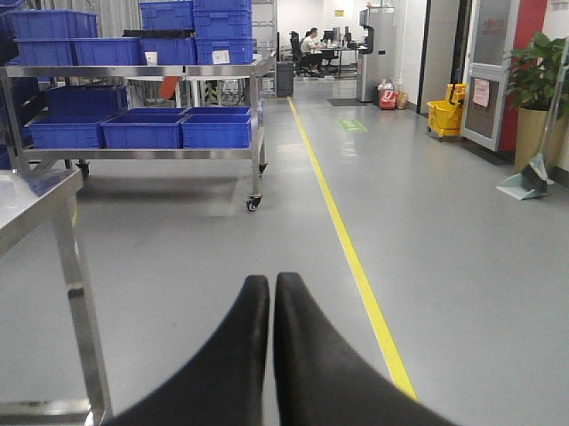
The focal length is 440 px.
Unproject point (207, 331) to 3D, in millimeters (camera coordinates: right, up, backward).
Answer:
(-255, -508, -1615)

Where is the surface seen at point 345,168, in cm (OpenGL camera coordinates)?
(55.7, 20.6, -358.0)

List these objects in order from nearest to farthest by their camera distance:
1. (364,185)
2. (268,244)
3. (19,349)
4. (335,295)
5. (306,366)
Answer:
1. (306,366)
2. (19,349)
3. (335,295)
4. (268,244)
5. (364,185)

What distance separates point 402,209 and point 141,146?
164.0 centimetres

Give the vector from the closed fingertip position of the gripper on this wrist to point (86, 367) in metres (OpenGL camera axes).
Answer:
(-0.427, -0.362, -0.869)

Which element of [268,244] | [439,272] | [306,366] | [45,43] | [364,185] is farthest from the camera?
[364,185]

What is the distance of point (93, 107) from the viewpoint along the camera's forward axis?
2904 mm

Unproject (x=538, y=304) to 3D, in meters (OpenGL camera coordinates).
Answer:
(1.038, -0.445, -1.768)

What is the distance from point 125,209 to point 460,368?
2.08 metres

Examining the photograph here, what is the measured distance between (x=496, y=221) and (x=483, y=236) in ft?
0.87

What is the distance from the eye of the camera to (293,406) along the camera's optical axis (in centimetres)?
6.6

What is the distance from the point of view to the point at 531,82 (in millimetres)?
3024

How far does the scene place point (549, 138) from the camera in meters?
2.98

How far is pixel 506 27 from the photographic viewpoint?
3.44m

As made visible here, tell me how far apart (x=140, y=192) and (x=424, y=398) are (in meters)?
2.32

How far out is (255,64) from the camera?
2438 millimetres

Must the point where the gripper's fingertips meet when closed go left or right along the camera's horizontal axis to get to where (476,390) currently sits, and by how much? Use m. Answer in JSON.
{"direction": "right", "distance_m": 0.602}

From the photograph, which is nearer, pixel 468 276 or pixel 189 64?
pixel 468 276

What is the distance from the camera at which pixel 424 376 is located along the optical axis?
140.2 cm

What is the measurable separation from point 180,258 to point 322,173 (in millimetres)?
1617

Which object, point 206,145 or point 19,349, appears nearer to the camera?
point 19,349

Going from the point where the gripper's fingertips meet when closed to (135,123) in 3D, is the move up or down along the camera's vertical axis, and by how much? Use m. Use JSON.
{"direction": "up", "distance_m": 0.446}

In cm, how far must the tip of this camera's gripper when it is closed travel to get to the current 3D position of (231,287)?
182.5

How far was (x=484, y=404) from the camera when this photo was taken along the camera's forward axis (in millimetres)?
1297

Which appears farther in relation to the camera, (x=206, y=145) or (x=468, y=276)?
(x=206, y=145)

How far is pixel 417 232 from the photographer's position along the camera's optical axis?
2.42 m

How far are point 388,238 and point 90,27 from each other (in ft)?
7.48
